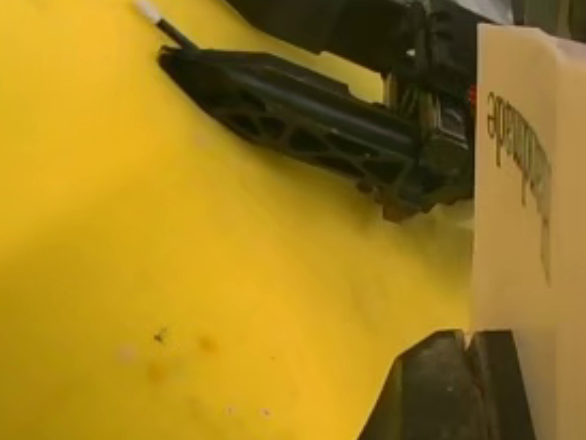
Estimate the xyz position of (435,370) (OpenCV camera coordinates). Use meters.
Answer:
(0.013, 0.014, 0.076)

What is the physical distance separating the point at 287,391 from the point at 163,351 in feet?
0.098

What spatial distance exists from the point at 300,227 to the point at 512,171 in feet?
0.413

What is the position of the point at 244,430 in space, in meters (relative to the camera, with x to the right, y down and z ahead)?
(-0.009, 0.040, 0.159)

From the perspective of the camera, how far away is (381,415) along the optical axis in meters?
0.074

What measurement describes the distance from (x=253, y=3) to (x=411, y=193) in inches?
2.68

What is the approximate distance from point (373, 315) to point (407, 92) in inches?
2.52

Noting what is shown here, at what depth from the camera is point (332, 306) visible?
19.8cm

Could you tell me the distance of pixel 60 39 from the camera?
18.7 cm

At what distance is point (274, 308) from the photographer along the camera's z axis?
184 mm

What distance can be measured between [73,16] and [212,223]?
0.177 ft

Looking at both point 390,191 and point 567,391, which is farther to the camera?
point 390,191

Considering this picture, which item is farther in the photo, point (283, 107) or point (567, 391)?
point (283, 107)

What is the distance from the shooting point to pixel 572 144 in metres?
0.061

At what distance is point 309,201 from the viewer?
0.213 m

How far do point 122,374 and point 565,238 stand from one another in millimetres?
103

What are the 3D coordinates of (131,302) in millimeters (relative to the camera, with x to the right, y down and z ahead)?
(-29, 15, 158)

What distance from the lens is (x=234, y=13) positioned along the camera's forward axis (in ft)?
0.775

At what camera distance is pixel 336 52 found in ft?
0.797

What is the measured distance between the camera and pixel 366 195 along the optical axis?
0.755ft
